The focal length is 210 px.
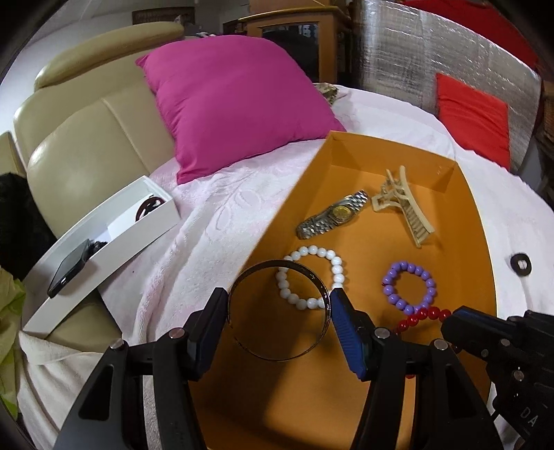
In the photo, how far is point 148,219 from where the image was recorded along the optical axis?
23.6 centimetres

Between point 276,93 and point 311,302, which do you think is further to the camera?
point 276,93

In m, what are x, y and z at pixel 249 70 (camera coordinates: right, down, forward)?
(-0.051, -0.322, 0.315)

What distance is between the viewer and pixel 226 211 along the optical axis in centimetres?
27.2

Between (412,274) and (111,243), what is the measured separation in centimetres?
34.0

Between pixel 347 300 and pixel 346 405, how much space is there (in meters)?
0.096

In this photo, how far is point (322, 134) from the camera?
42.0 centimetres

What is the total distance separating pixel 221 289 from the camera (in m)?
0.113

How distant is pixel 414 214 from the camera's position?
197 mm

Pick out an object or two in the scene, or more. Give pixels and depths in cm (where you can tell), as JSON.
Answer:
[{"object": "watch", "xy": [332, 215], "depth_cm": 23.3}, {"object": "orange tray", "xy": [312, 180], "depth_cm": 24.2}, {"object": "white bead bracelet", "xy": [337, 270]}, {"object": "pink pillow", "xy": [235, 104], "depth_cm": 30.8}, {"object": "thin metal bangle", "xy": [277, 355]}, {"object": "bed", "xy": [222, 222], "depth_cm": 26.0}]

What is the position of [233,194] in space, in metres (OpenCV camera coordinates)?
(-0.061, -0.062, 0.297)

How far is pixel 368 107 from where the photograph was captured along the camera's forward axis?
0.488 metres

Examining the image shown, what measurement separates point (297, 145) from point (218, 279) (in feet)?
1.052

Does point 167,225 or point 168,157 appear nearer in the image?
point 167,225

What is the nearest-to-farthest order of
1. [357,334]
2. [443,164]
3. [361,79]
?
1. [357,334]
2. [443,164]
3. [361,79]

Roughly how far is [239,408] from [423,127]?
2.281ft

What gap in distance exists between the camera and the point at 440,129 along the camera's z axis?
424 millimetres

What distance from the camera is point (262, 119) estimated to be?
340 mm
